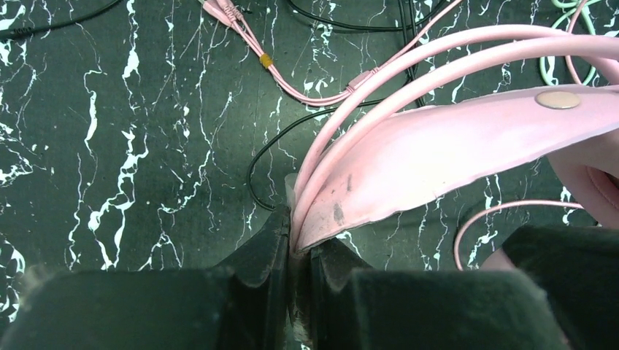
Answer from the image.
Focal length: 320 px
the point at (174,29) camera depth (inches): 12.0
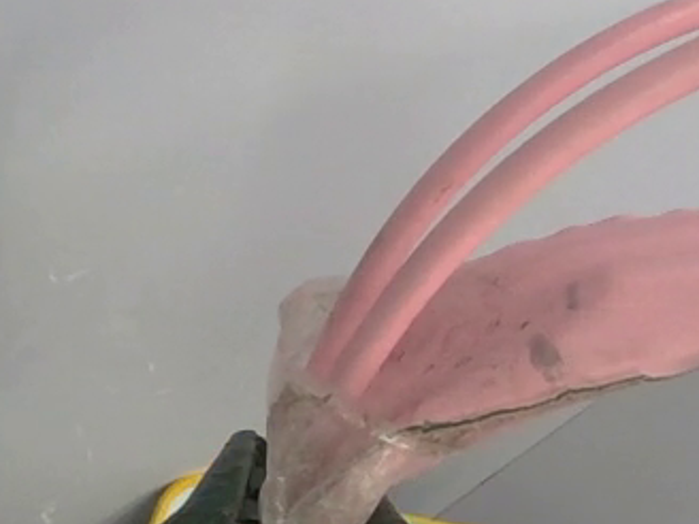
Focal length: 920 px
the point at (169,476) camera depth (inches): 21.5
